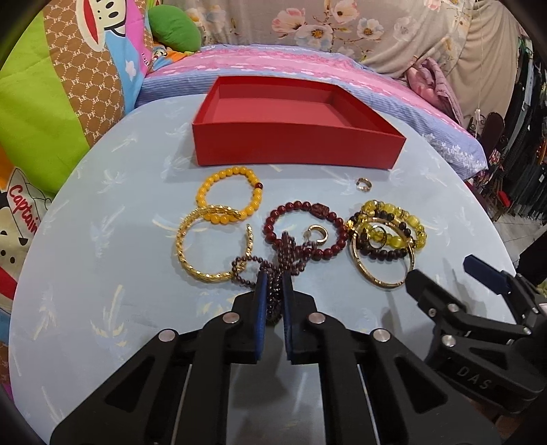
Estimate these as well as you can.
Question: Compute the depth difference, the surface at (154, 60) minus the surface at (129, 90). Report lengths in m. Reply in plain English.
Answer: 0.112 metres more distance.

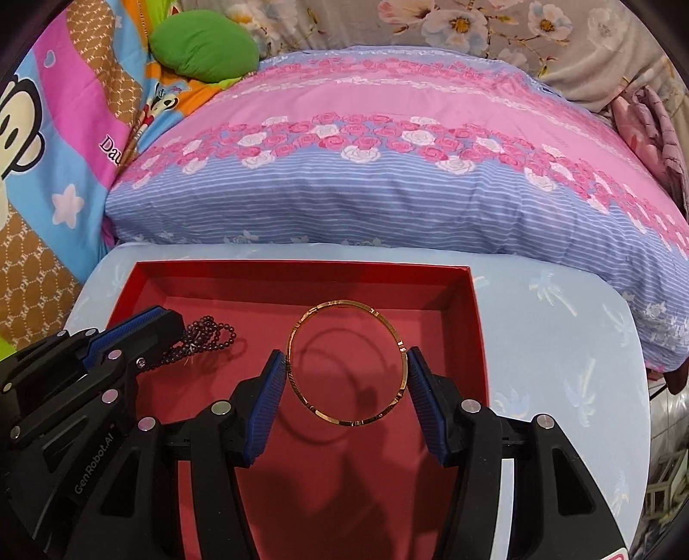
Question: Compute the depth difference, the surface at (131, 254) minus the surface at (147, 273). Report lengths in m. Reply in plain English.
Answer: 0.077 metres more distance.

